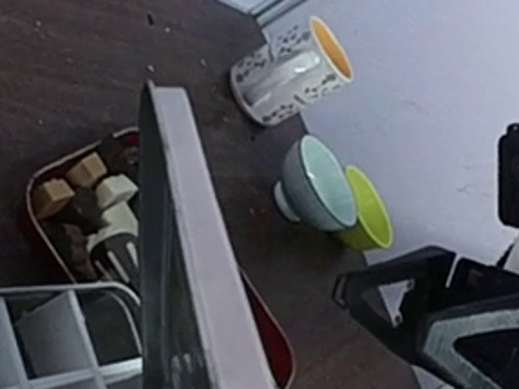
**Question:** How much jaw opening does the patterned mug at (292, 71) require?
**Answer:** 82 millimetres

